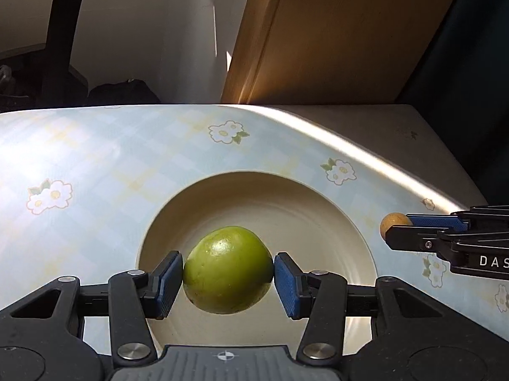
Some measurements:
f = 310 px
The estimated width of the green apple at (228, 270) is 44 mm.
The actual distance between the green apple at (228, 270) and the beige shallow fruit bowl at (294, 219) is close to 161 mm.
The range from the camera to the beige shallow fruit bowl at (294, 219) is 285 mm.
